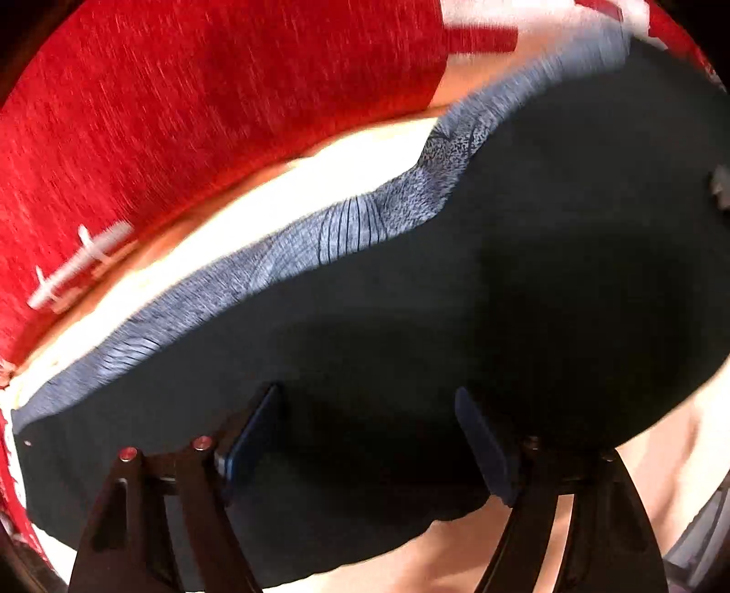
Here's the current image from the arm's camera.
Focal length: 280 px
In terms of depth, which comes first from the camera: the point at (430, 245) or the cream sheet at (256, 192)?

The point at (430, 245)

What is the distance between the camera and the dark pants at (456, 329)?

11.7 centimetres

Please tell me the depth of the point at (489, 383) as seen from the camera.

10.7 centimetres

